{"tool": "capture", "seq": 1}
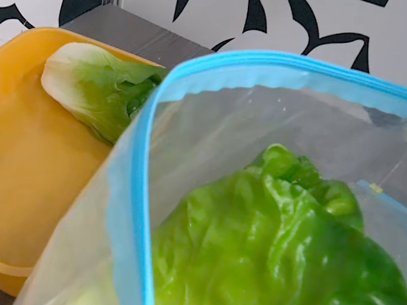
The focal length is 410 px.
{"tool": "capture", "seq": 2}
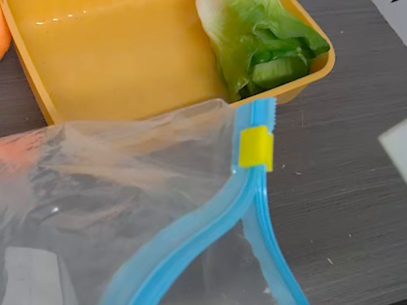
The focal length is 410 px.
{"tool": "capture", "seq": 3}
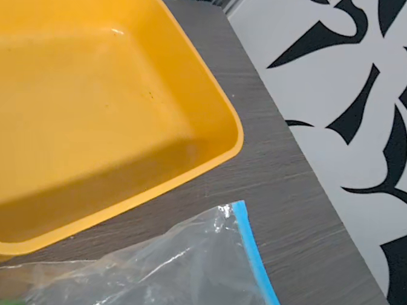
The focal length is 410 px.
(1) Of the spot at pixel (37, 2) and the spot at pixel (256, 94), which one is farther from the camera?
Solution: The spot at pixel (256, 94)
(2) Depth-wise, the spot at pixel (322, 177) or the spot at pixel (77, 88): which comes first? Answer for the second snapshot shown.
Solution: The spot at pixel (77, 88)
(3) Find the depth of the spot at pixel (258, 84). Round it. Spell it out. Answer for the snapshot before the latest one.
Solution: Forty-nine centimetres
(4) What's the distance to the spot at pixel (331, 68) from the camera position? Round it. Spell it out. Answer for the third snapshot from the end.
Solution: Eighteen centimetres
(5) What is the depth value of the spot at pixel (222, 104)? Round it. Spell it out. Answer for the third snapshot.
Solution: Forty-nine centimetres
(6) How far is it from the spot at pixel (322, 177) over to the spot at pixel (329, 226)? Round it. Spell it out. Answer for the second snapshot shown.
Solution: Six centimetres
